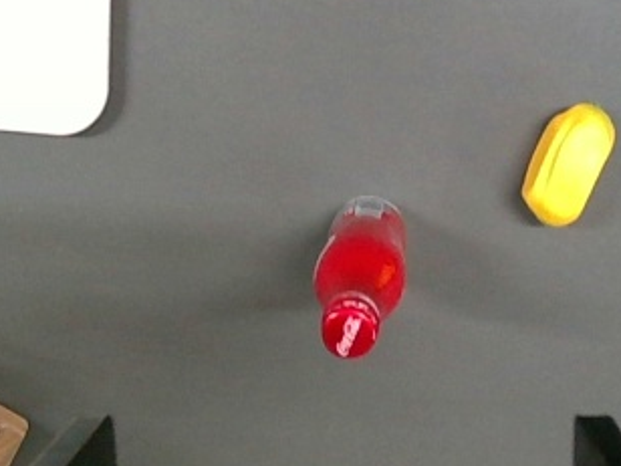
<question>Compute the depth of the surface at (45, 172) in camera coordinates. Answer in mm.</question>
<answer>The surface at (45, 172) sits about 567 mm away.</answer>
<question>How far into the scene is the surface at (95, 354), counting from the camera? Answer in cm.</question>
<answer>Maybe 60.1 cm.</answer>
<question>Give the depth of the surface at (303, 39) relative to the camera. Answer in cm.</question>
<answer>52.1 cm.</answer>
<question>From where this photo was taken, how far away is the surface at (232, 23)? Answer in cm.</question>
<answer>Roughly 52.3 cm from the viewpoint.</answer>
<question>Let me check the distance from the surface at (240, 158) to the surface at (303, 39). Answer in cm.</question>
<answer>Around 9.4 cm.</answer>
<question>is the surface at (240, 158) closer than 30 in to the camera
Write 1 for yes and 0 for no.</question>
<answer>1</answer>
